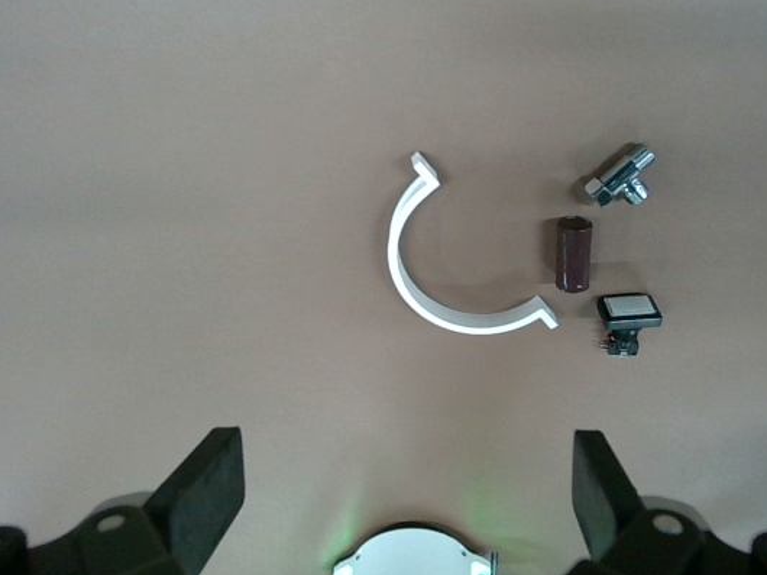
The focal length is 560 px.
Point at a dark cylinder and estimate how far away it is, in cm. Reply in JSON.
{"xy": [575, 229], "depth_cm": 46.3}
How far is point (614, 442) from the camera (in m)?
0.603
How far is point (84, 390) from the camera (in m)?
0.549
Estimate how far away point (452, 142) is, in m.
0.452
